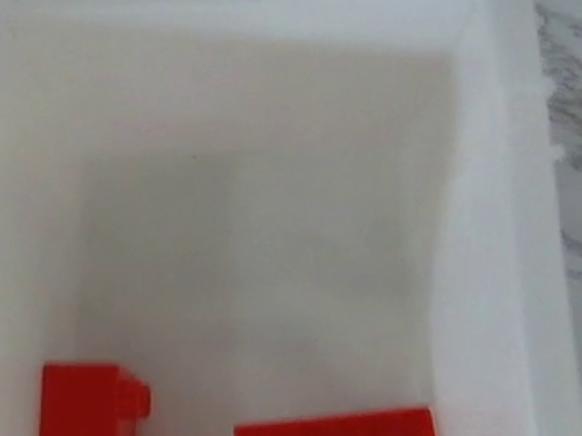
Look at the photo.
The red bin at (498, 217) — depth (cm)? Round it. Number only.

15

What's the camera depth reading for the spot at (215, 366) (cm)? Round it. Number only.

21

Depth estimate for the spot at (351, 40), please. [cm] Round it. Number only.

17

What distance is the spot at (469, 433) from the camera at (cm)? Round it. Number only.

17

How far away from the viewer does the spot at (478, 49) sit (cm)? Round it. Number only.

16

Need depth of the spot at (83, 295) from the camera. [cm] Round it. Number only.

21

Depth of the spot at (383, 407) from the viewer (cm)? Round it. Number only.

21

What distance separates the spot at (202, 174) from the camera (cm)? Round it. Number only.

22

